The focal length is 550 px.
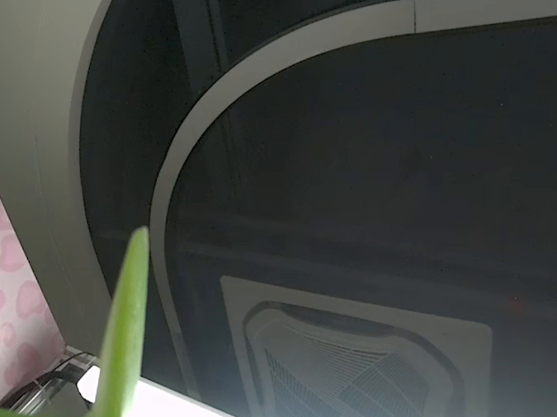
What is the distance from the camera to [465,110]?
2208 mm

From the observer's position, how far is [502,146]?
87.37 inches

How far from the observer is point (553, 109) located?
83.65 inches

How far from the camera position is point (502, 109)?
2169 millimetres

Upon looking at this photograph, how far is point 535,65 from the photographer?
2.08 metres

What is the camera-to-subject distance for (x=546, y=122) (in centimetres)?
214.3

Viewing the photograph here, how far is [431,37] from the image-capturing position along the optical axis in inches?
65.38

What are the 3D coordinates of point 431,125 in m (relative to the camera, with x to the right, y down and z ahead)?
(0.472, -0.256, 2.271)

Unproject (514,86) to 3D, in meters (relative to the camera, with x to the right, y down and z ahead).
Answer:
(0.663, -0.338, 2.129)

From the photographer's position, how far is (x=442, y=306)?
2.12 metres

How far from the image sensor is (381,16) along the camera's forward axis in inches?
64.24

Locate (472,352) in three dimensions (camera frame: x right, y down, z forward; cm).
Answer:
(58.3, 45.3, 211.1)
